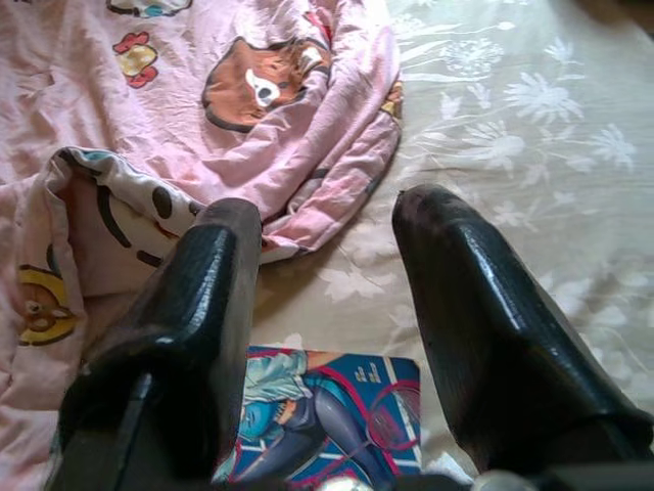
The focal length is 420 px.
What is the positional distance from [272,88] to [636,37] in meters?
0.503

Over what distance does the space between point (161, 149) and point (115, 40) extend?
0.254 metres

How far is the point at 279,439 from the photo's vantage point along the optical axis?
0.307 meters

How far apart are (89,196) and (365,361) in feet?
0.853

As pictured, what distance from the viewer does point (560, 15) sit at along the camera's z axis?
0.597 meters

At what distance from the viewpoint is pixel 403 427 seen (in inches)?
12.04

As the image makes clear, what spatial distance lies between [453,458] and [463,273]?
11.13 inches

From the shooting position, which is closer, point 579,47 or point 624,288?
point 624,288

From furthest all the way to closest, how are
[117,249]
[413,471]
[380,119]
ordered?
[380,119]
[117,249]
[413,471]

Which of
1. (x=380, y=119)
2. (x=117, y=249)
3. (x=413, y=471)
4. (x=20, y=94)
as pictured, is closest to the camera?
(x=413, y=471)

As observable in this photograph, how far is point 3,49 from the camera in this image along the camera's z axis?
1.915 ft

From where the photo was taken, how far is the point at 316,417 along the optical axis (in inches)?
12.36

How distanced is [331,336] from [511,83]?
1.341 feet

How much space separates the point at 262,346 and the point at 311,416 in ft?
0.231

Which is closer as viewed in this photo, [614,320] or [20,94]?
[614,320]

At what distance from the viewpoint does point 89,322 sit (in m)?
0.353

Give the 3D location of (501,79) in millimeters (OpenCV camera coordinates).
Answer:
(229, -212, 532)

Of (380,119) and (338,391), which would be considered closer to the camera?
(338,391)

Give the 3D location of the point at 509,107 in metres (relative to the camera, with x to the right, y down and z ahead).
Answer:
(0.226, -0.165, 0.503)

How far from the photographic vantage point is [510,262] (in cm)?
6.6

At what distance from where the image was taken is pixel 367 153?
1.435 feet

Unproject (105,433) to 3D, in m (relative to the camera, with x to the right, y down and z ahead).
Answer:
(-0.031, 0.027, 0.057)

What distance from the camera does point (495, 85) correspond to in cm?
52.7
